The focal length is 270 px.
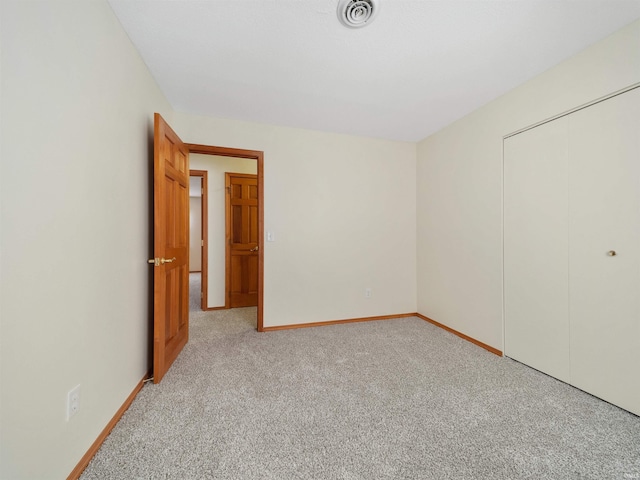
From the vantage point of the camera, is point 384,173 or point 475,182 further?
point 384,173

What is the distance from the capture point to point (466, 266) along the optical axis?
114 inches

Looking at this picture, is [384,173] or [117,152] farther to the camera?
[384,173]

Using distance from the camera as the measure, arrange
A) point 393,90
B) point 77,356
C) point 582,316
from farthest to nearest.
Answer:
point 393,90, point 582,316, point 77,356

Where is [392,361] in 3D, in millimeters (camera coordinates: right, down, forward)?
(637, 1067, 2355)

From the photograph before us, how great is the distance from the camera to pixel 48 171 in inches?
41.2

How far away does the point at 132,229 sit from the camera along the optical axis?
1.82 m

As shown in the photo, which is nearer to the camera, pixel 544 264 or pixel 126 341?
pixel 126 341

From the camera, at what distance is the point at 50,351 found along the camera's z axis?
41.8 inches

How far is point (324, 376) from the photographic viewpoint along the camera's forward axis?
2100 mm

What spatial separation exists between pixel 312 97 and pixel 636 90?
2221mm

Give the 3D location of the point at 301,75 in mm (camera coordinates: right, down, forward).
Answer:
(-149, -1325, 2160)

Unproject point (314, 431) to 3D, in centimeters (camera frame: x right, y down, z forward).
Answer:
(-3, 106, 148)

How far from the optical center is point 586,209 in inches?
74.3

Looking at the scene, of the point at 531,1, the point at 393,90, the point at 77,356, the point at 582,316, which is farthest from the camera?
the point at 393,90

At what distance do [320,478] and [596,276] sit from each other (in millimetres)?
2149

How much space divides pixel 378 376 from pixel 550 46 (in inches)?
104

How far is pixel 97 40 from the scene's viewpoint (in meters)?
1.38

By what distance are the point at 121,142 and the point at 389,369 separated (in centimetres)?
253

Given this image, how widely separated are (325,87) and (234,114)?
111 cm

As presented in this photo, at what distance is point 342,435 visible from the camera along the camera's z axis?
146cm

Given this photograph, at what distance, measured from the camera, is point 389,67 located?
204 cm

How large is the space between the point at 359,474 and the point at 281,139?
306 centimetres
